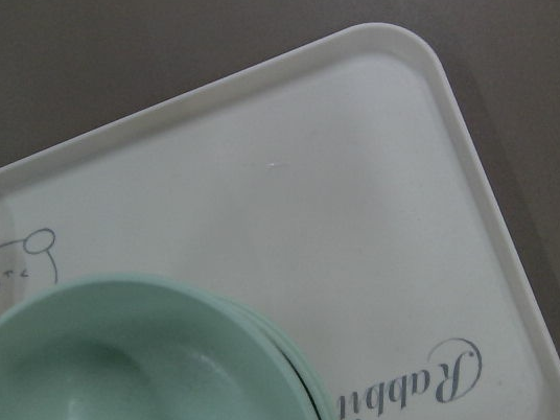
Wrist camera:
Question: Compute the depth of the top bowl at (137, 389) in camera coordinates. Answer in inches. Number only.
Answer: 8.3

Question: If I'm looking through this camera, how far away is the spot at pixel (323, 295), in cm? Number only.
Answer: 24.0

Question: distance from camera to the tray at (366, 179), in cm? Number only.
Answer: 24.2

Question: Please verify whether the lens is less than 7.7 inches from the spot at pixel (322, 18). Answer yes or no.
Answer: No

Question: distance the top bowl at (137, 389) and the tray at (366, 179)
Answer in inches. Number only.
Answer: 5.7

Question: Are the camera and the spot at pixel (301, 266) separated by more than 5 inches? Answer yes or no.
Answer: Yes

